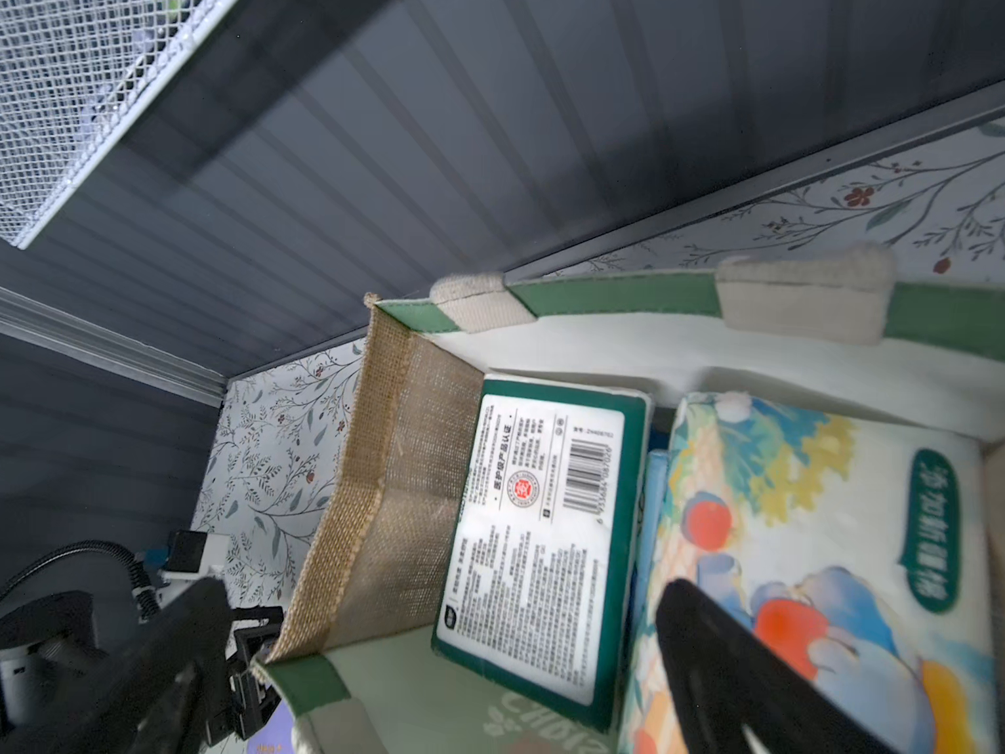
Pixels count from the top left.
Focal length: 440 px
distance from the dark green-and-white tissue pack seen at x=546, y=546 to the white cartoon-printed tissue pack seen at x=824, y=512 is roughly 109 mm
